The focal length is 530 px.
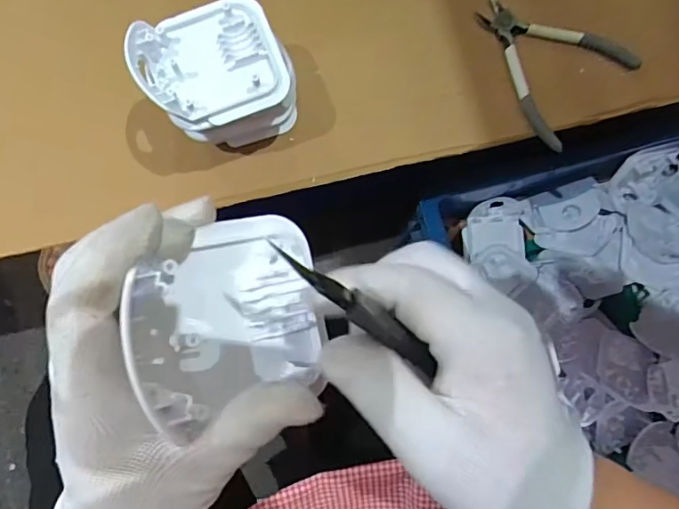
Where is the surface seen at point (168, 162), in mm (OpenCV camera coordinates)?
(-150, -80, 459)

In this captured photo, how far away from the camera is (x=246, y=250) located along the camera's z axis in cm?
23.6

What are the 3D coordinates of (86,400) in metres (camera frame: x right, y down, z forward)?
(-0.088, 0.051, 0.179)

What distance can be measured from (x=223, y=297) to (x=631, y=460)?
2.365ft

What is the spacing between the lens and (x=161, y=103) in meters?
0.358

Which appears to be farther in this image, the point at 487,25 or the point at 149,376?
the point at 487,25

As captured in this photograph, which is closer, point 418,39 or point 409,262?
point 409,262

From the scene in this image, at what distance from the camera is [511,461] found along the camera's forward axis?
0.186 meters

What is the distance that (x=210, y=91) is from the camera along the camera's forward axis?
386 millimetres

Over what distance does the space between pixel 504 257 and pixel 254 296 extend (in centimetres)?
55.8

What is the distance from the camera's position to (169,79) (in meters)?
0.382

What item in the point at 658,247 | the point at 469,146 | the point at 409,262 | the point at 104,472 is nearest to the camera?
the point at 104,472

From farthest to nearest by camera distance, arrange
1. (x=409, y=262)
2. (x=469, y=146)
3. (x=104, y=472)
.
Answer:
(x=469, y=146)
(x=409, y=262)
(x=104, y=472)

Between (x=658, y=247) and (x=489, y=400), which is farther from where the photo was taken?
(x=658, y=247)

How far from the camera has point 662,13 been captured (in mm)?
496

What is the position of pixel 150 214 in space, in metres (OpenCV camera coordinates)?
(-0.065, -0.014, 0.181)

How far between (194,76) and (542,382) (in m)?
0.318

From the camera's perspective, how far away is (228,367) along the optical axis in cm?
22.6

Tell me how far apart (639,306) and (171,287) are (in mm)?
738

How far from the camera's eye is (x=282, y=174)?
18.24 inches

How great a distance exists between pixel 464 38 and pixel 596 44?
11.8 centimetres

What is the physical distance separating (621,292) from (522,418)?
2.174 feet

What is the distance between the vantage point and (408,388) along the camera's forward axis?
0.189 metres
